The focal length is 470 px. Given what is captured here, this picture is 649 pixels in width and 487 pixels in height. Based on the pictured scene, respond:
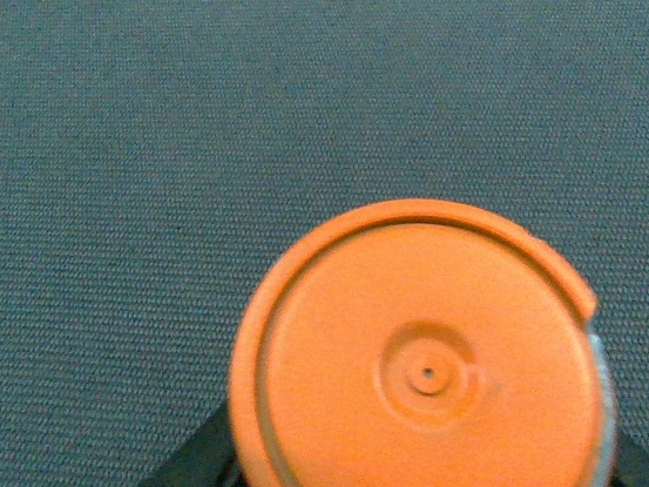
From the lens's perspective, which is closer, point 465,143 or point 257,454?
point 257,454

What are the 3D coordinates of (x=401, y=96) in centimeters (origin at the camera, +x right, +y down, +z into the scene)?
(2.9, -5.5, 17.5)

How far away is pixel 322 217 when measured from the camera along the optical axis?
15.3cm

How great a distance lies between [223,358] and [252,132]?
3.27 inches

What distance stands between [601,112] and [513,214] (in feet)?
0.186

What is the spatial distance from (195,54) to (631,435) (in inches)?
7.89

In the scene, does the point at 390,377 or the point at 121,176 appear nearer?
the point at 390,377

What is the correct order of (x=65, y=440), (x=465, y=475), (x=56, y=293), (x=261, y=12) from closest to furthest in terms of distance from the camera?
(x=465, y=475), (x=65, y=440), (x=56, y=293), (x=261, y=12)

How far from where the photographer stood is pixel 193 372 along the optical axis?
0.135 meters

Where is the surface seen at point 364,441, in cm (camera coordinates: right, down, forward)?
(0.5, 2.6, 6.1)

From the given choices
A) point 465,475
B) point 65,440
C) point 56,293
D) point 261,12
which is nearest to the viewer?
point 465,475

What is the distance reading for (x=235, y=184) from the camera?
163mm

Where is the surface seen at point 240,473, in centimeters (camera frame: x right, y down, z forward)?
(-1.2, 3.2, 6.5)

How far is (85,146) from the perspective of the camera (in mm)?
179

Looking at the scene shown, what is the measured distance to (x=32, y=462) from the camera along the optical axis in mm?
128

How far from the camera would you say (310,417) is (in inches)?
2.43

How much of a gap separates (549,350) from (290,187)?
11.1cm

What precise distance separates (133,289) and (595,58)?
0.614ft

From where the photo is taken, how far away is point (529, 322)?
0.065 meters

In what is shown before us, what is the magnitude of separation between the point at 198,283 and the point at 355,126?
77 millimetres

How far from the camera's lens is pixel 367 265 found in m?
0.066

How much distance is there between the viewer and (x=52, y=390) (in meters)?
0.137

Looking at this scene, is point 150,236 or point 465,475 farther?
point 150,236
